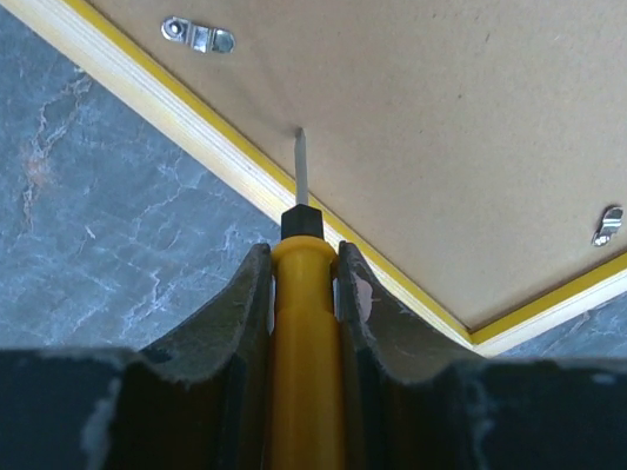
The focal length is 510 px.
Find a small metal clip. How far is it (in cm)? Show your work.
Pixel: (206, 39)
Edges: (161, 26), (233, 46)
Size in pixels = √((233 − 161)² + (46 − 26)²) = 75 px
Physical size ≈ 2.4 cm
Depth = focal length × physical size ÷ size in pixels = 510 × 2.4 ÷ 75 = 16.3 cm
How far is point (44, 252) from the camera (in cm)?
23.5
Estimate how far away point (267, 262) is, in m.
0.127
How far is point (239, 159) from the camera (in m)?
0.192
